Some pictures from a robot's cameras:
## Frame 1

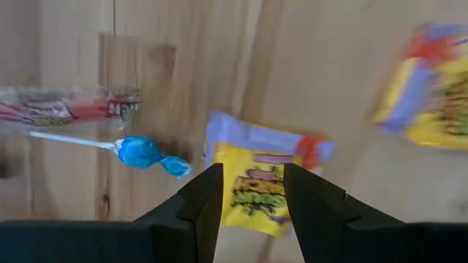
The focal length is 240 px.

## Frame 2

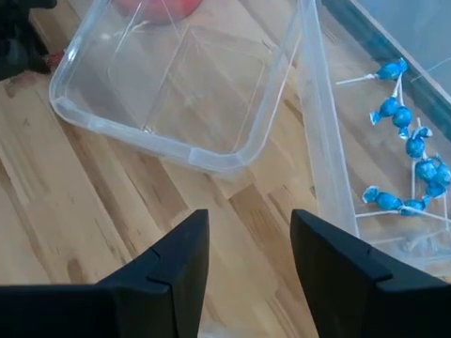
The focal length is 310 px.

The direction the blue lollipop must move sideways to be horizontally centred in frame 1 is right.
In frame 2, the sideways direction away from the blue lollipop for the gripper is left.
